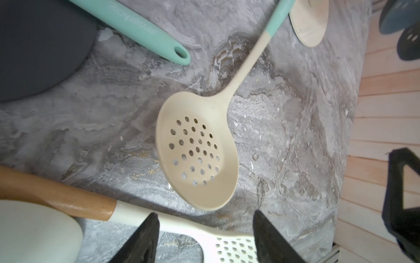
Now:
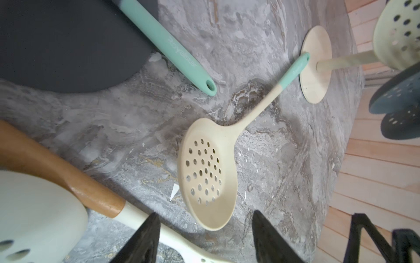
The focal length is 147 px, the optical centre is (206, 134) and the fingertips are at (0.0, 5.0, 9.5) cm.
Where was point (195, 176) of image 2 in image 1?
[184, 158]
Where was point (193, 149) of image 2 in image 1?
[176, 129]
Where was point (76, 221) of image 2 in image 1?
[65, 234]
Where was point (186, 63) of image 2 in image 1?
[142, 31]
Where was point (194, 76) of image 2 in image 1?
[157, 45]
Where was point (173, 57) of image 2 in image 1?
[123, 27]
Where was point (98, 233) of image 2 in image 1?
[100, 237]
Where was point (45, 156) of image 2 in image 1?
[6, 176]
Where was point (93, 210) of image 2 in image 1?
[83, 217]
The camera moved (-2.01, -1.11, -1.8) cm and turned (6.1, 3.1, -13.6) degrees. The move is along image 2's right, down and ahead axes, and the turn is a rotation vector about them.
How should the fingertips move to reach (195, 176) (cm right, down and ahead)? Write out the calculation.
Same point in image 1: (184, 158)
Lens distortion: small
With the camera's turn undone = (184, 158) rotated by (-6.1, -3.1, 13.6) degrees = (168, 168)
Shift in x = 168 - 195 = -27 px
Pixels from centre = 168 - 206 = -38 px
Depth = (focal length × move right - pixels from centre × move ahead) / shift = (147 × (-2.01) - (-38) × (-1.8)) / (-27) = (-295.47 - 68.4) / (-27) = -363.87 / (-27) = 13.5 cm
Right of the camera ≈ -1.0 cm
Down from the camera ≈ 3.6 cm
Offset = (right, down, depth) - fingertips = (-1.0, 3.6, 13.5) - (0.0, 5.0, 9.5) = (-1.0, -1.4, 4.0) cm
Is that point where the fingertips would close? no
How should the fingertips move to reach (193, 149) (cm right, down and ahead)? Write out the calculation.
Same point in image 1: (176, 129)
Lens distortion: small
With the camera's turn undone = (176, 129) rotated by (-6.1, -3.1, 13.6) degrees = (168, 137)
Shift in x = 168 - 193 = -25 px
Pixels from centre = 168 - 206 = -38 px
Depth = (focal length × move right - pixels from centre × move ahead) / shift = (147 × (-2.01) - (-38) × (-1.8)) / (-25) = (-295.47 - 68.4) / (-25) = -363.87 / (-25) = 14.6 cm
Right of the camera = (x - centre x) × depth / focal length = (193 - 206) × 14.6 / 147 = -1.3 cm
Down from the camera = (y - centre y) × depth / focal length = (149 - 134) × 14.6 / 147 = 1.5 cm
Offset = (right, down, depth) - fingertips = (-1.3, 1.5, 14.6) - (0.0, 5.0, 9.5) = (-1.3, -3.5, 5.1) cm
Is that point where the fingertips would close? no
